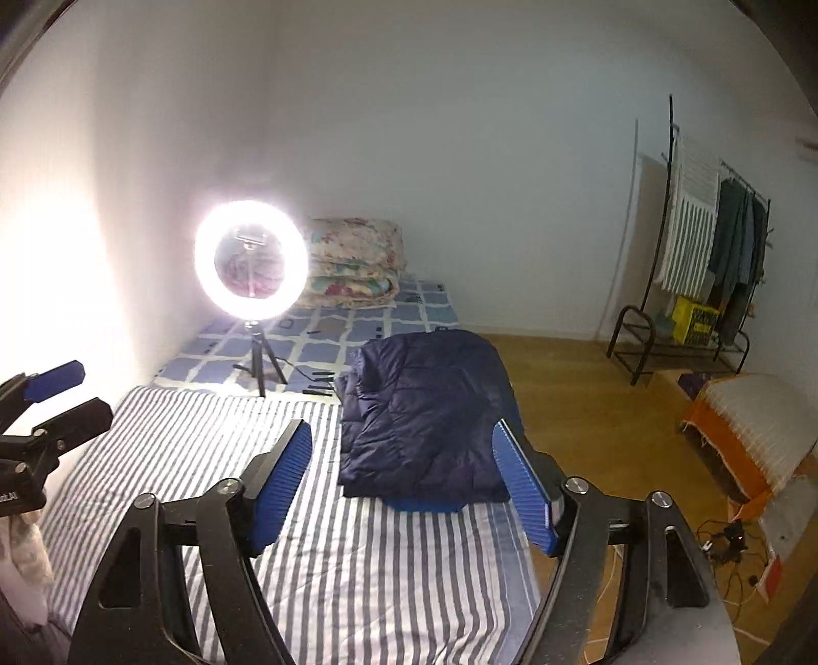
Distance of the blue garment at (424, 398) from the lens (centimeters)? Roughly 49.5 cm
Give me the width of the blue garment at (424, 398), please. I need it in centimeters. Roughly 28.1 cm
Where along the depth axis is the black tripod at (259, 342), counting from the camera (centimeters)? Roughly 67.7 cm
